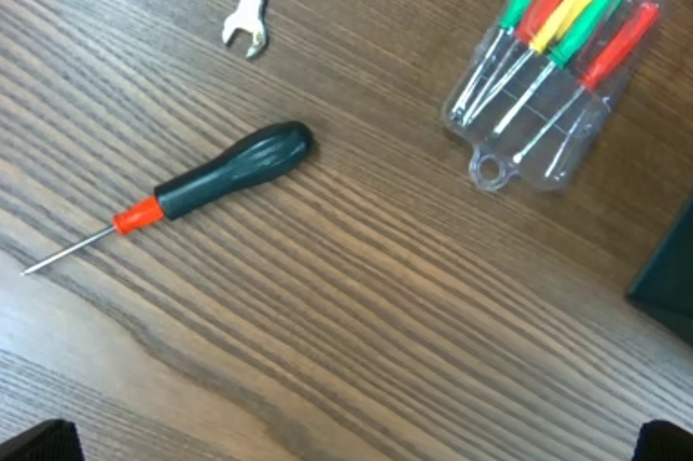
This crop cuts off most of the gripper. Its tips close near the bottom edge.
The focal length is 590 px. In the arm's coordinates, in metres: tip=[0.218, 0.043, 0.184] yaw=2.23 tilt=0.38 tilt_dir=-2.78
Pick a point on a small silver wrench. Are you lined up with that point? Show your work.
Small silver wrench: pixel (246, 20)
Going straight down, the gripper lands at: (314, 269)
Gap right in the image: about -0.031 m
Gap up in the image: about 0.118 m
Image right, in the arm's axes = (cos(yaw), sin(yaw)) = (cos(2.23), sin(2.23)) = (-0.612, 0.790)
Image up, in the arm's axes = (-sin(yaw), cos(yaw)) = (-0.790, -0.612)
Move = gap right * image right + gap up * image up = -0.031 * (-0.612, 0.790) + 0.118 * (-0.790, -0.612) = (-0.074, -0.097) m
Goal = tip + move = (0.218, 0.043) + (-0.074, -0.097) = (0.144, -0.054) m
Distance to move = sqrt((-0.074)^2 + (-0.097)^2) = 0.122 m
Lined up (within 0.02 m)? 0.122 >= 0.02, so no
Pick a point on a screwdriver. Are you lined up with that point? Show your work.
Screwdriver: pixel (272, 150)
Going straight down, the gripper lands at: (314, 269)
Gap right in the image: about -0.019 m
Gap up in the image: about 0.057 m
Image right, in the arm's axes = (cos(yaw), sin(yaw)) = (cos(2.23), sin(2.23)) = (-0.612, 0.790)
Image up, in the arm's axes = (-sin(yaw), cos(yaw)) = (-0.790, -0.612)
Move = gap right * image right + gap up * image up = -0.019 * (-0.612, 0.790) + 0.057 * (-0.790, -0.612) = (-0.033, -0.050) m
Goal = tip + move = (0.218, 0.043) + (-0.033, -0.050) = (0.185, -0.007) m
Distance to move = sqrt((-0.033)^2 + (-0.050)^2) = 0.060 m
Lined up (within 0.02 m)? 0.060 >= 0.02, so no
